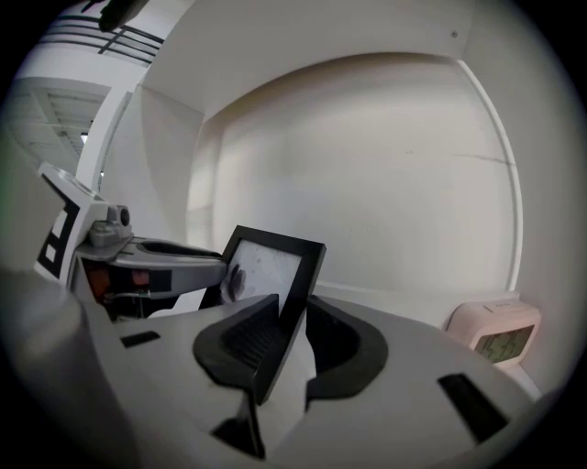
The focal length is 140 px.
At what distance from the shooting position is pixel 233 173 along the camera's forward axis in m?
0.358

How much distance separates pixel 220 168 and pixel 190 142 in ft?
0.402

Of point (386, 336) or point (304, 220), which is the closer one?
point (386, 336)

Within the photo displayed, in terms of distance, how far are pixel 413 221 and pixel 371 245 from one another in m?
0.069

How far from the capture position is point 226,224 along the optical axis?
0.365 m

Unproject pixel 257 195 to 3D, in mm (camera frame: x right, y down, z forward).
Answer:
(-83, -80, 305)

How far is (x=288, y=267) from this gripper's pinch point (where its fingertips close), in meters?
0.027

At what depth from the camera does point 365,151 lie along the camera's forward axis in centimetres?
18.9

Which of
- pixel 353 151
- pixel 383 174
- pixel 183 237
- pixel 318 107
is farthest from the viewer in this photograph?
pixel 183 237

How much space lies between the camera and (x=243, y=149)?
0.340m

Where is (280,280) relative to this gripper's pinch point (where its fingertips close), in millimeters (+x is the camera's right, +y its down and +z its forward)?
(-5, -7, 17)

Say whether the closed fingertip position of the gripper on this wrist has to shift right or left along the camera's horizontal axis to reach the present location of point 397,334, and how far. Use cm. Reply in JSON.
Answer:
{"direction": "right", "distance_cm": 5.6}

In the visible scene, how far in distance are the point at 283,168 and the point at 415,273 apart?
291 millimetres

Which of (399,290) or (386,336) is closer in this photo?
(386,336)

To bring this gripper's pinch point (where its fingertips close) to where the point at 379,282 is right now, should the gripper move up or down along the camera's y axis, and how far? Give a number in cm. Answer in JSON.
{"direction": "down", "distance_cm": 2.2}

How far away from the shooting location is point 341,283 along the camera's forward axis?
0.669ft

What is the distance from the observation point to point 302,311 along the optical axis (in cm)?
10.7

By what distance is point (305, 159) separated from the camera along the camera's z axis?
0.799 ft

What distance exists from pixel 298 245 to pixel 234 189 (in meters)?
0.306

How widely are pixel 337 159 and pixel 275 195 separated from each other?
0.138 meters

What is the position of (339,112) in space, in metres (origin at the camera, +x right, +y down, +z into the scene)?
(0.087, -0.224, 0.207)

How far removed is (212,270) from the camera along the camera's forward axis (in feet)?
0.382

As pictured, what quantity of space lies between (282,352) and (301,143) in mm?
320

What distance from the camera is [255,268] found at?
0.135 metres

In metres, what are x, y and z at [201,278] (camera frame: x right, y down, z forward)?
(-0.083, 0.042, 0.107)

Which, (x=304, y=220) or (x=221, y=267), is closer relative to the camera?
(x=221, y=267)

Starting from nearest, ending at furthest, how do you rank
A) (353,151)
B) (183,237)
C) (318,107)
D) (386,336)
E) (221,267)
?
(386,336) → (221,267) → (353,151) → (318,107) → (183,237)
